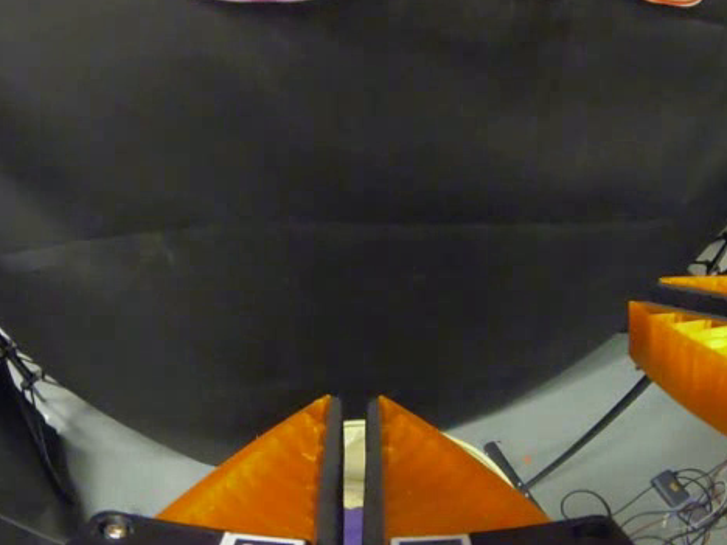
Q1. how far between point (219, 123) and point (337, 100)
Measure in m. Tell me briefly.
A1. Straight-line distance, point (219, 123) to point (337, 100): 0.127 metres.

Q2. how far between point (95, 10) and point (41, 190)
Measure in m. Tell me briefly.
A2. Straight-line distance, point (95, 10) to point (41, 190): 0.229 metres.

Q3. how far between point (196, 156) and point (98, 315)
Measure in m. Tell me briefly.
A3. Straight-line distance, point (196, 156) to point (98, 315): 0.283 metres.

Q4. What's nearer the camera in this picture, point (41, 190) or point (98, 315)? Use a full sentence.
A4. When point (41, 190) and point (98, 315) are compared by distance to the camera, the closer is point (41, 190).

